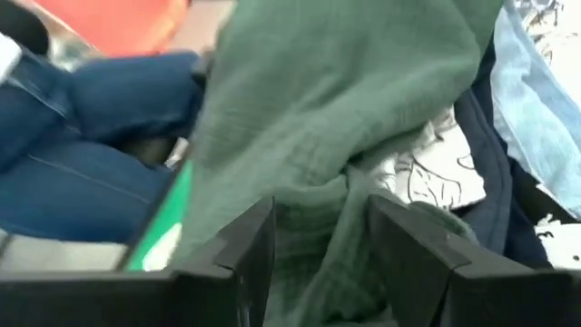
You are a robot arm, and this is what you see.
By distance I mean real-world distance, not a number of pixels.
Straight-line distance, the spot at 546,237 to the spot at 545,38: 245 mm.
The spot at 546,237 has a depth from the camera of 154 mm.
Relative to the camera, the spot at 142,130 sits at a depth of 426 mm.
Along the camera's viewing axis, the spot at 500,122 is 206 mm out.
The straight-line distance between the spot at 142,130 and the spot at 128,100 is 45 mm.
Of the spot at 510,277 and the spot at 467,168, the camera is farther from the spot at 467,168.
